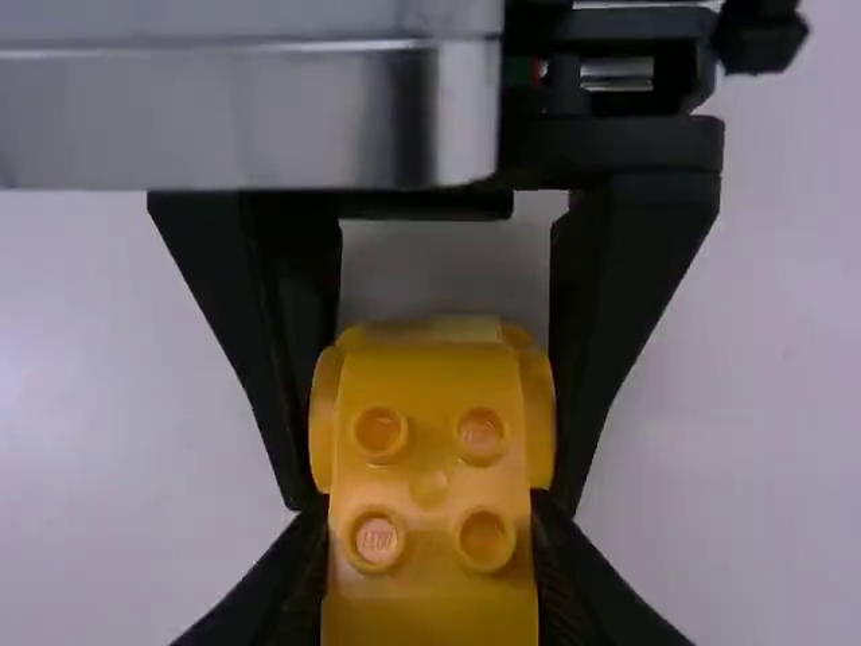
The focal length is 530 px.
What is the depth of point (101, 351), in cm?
15.7
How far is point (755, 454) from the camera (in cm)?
13.7
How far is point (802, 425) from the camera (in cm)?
13.9
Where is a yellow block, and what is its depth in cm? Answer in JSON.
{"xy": [432, 411], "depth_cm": 9.1}
